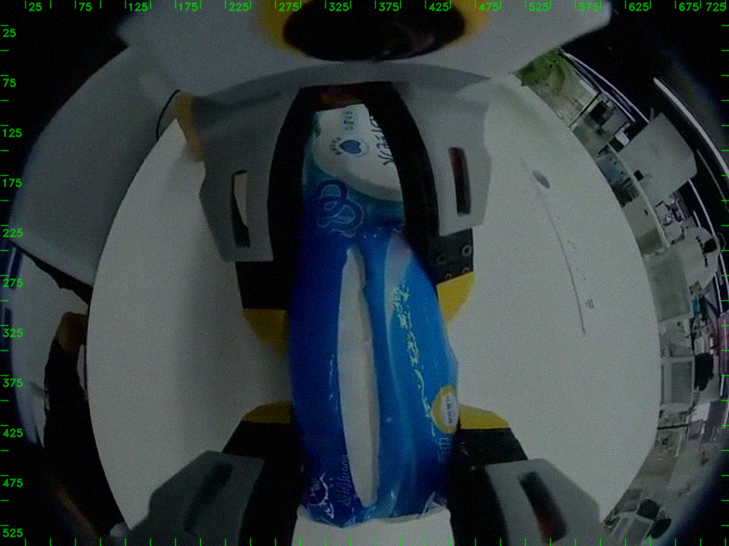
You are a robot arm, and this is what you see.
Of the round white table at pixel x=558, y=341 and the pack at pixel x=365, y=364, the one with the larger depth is the round white table.
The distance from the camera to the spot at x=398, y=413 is 73 millimeters.
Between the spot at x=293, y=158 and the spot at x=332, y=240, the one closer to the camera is the spot at x=293, y=158.
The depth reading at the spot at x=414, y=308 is 90 millimeters.
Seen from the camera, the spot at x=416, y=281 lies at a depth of 94 millimeters.
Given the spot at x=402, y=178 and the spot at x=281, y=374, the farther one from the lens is the spot at x=281, y=374.
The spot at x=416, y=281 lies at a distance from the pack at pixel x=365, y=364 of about 38 millimeters.
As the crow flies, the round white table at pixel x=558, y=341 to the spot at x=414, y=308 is 217 millimeters.
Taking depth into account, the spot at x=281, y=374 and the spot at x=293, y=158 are 128 millimeters apart.
